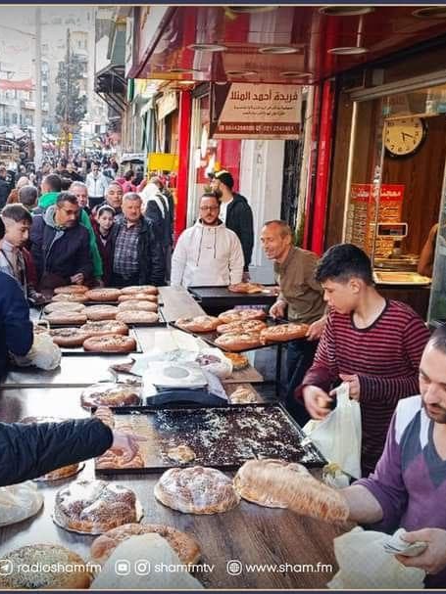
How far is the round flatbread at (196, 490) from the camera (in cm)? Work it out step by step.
Edge pixels: (153, 491), (236, 491)
Real size ≈ 30.4 cm
Apparent size = 236 − 153 = 83 px
Focal length ≈ 650 px
Depth = focal length × real size ÷ apparent size = 650 × 30.4 ÷ 83 = 238.1 cm
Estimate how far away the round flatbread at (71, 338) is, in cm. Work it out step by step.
Edge pixels: (50, 335), (92, 335)
Real size ≈ 29.3 cm
Apparent size = 92 − 50 = 42 px
Depth = focal length × real size ÷ apparent size = 650 × 29.3 ÷ 42 = 453.5 cm
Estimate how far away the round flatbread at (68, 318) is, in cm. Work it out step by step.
Edge pixels: (43, 319), (87, 319)
Real size ≈ 35.0 cm
Apparent size = 87 − 43 = 44 px
Depth = focal length × real size ÷ apparent size = 650 × 35.0 ÷ 44 = 517.0 cm
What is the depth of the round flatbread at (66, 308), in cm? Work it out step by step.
Edge pixels: (43, 309), (84, 305)
Real size ≈ 35.8 cm
Apparent size = √((84 − 43)² + (309 − 305)²) = 41 px
Depth = focal length × real size ÷ apparent size = 650 × 35.8 ÷ 41 = 567.6 cm
